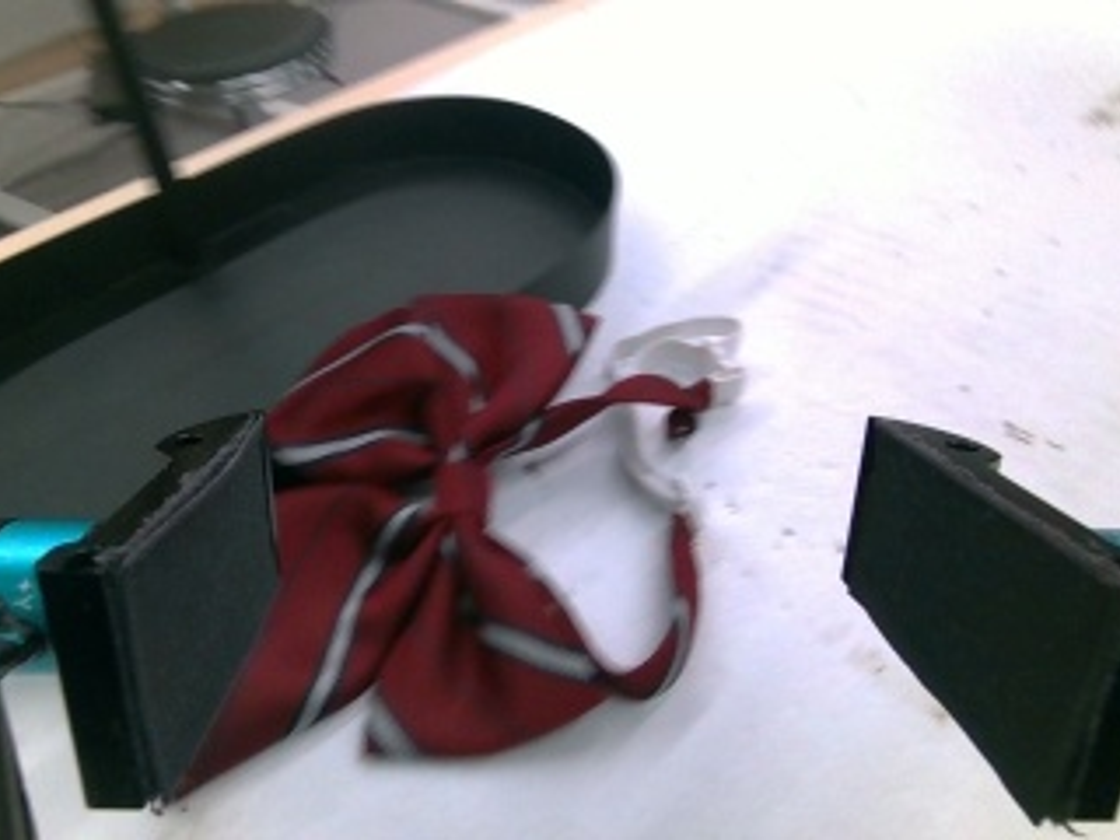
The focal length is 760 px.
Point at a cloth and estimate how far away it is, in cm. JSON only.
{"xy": [418, 617], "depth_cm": 19.2}
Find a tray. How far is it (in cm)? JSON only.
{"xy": [148, 323], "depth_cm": 29.4}
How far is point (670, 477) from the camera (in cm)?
22.2
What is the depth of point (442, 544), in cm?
19.7
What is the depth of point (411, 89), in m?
0.44
